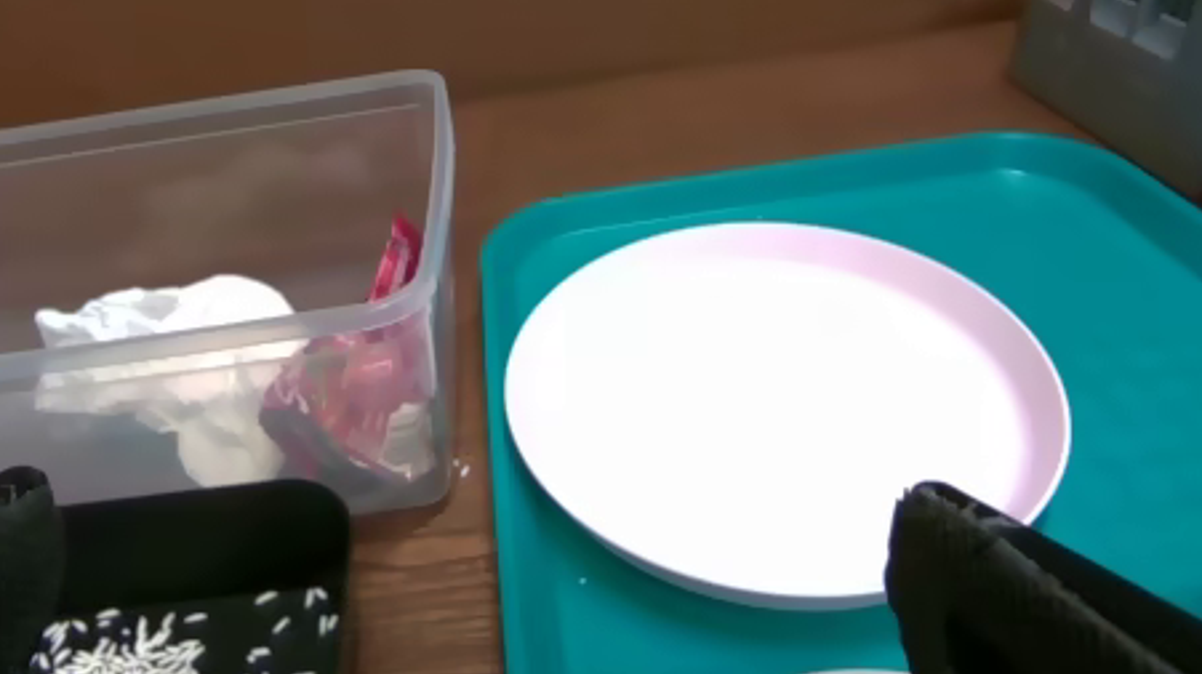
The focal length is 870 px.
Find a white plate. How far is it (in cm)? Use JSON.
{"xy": [782, 403], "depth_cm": 31.6}
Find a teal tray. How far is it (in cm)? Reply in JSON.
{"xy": [1131, 249], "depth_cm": 36.4}
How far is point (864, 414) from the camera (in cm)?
30.5
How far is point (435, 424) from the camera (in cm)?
28.8
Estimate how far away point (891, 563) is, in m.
0.096
